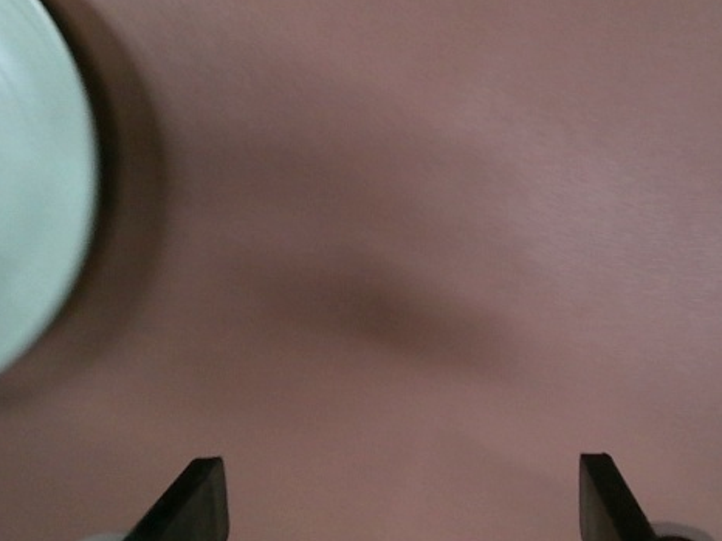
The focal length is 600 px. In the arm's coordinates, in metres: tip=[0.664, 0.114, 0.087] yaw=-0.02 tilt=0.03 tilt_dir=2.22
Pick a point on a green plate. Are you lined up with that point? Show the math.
Green plate: at (22, 174)
Spot straight below the gripper: (419, 366)
Offset right in the picture ≈ -0.157 m
Offset up in the picture ≈ 0.083 m
Picture right, in the arm's axes = (cos(yaw), sin(yaw)) = (cos(-0.02), sin(-0.02)) = (1.000, -0.020)
Picture up, in the arm's axes = (-sin(yaw), cos(yaw)) = (0.020, 1.000)
Move = offset right × picture right + offset up × picture up = -0.157 × (1.000, -0.020) + 0.083 × (0.020, 1.000) = (-0.155, 0.086) m
Goal = tip + move = (0.664, 0.114) + (-0.155, 0.086) = (0.509, 0.200) m
Length of the move = √((-0.155)² + 0.086²) = 0.177 m
Lined up (within 0.02 m)? 0.177 ≥ 0.02, so no
